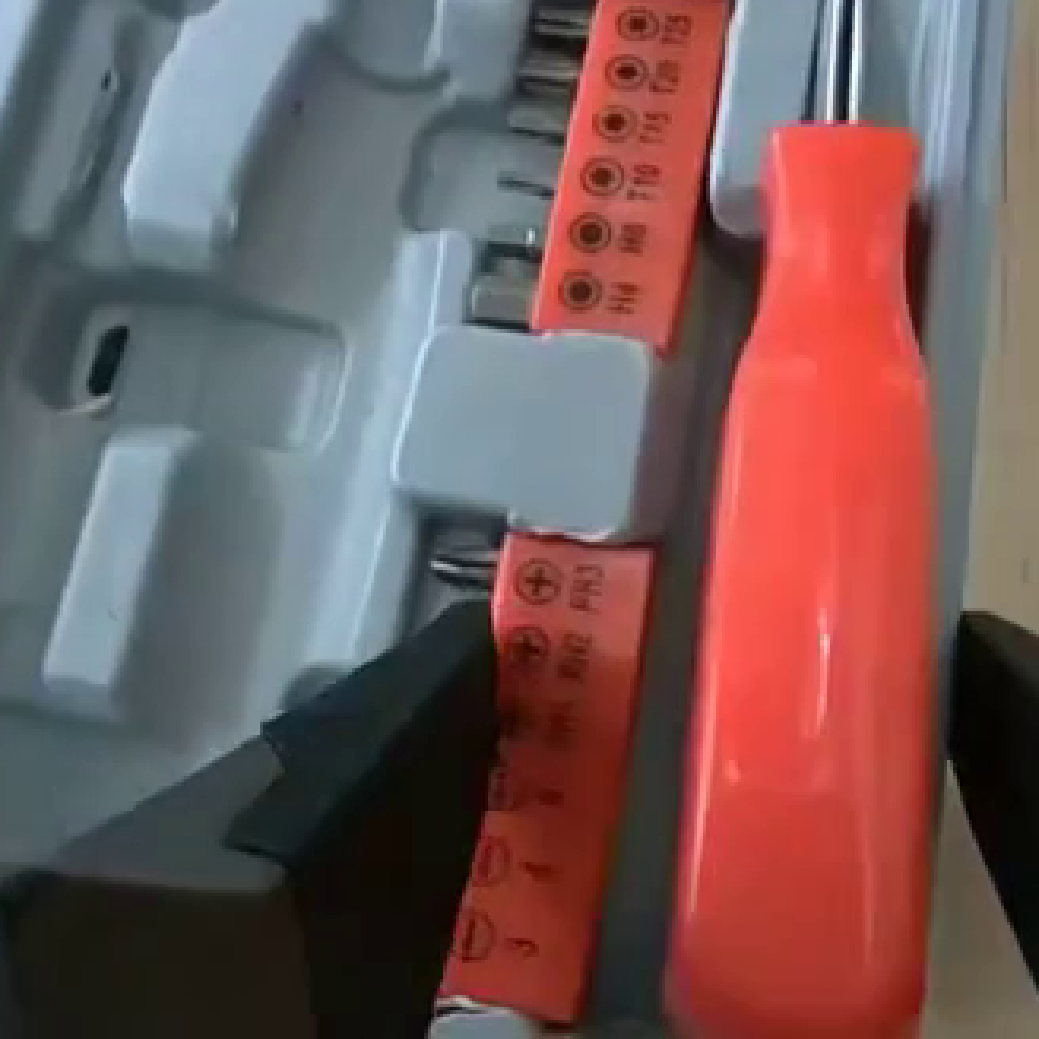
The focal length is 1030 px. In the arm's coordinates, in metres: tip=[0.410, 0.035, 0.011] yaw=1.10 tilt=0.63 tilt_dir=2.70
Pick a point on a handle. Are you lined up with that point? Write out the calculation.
Handle: at (822, 536)
Where the gripper would land if it went straight down: (718, 657)
Offset right in the picture ~ 0.008 m
Offset up in the picture ~ 0.007 m
Picture right, in the arm's axes = (cos(yaw), sin(yaw)) = (cos(1.10), sin(1.10)) = (0.454, 0.891)
Picture up, in the arm's axes = (-sin(yaw), cos(yaw)) = (-0.891, 0.454)
Move = offset right * picture right + offset up * picture up = 0.008 * (0.454, 0.891) + 0.007 * (-0.891, 0.454) = (-0.003, 0.010) m
New position = tip + move = (0.410, 0.035) + (-0.003, 0.010) = (0.407, 0.045) m
Length of the move = sqrt((-0.003)**2 + 0.010**2) = 0.010 m
Lined up (within 0.02 m)? 0.010 < 0.02, so yes
